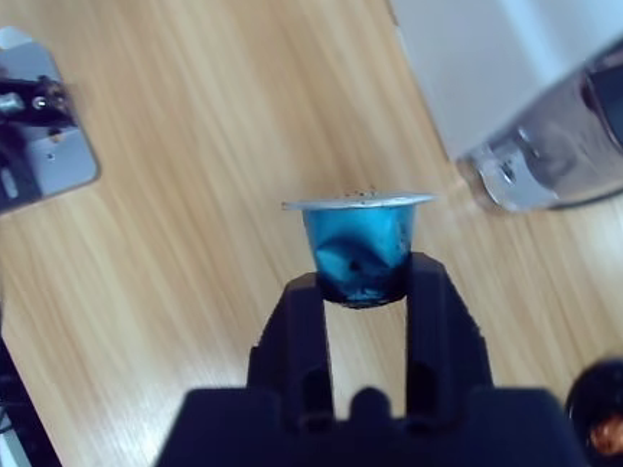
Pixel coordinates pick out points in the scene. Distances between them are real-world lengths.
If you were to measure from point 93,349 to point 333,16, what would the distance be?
33.2 centimetres

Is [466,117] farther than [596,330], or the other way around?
[596,330]

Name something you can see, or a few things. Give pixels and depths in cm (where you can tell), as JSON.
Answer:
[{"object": "foil lid", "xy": [358, 201]}, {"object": "small orange capsule", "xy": [613, 433], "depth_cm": 31.8}]

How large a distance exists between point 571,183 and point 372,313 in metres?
0.18

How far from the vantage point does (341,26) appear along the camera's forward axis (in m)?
0.39

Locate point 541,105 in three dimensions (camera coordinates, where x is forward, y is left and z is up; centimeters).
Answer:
(25.7, -14.0, 7.8)

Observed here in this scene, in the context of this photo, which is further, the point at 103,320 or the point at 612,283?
the point at 612,283

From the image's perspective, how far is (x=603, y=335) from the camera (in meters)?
0.37

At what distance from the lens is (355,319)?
0.35m

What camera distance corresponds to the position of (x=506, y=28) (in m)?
0.26

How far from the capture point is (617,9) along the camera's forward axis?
0.20 metres

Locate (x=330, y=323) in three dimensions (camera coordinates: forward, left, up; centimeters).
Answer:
(35.3, -1.6, -7.5)

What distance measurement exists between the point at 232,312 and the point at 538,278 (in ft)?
0.90

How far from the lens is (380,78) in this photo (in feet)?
1.27

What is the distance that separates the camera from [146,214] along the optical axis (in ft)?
1.16

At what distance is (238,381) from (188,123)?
0.21 m

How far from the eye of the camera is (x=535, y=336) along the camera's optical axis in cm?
36.6
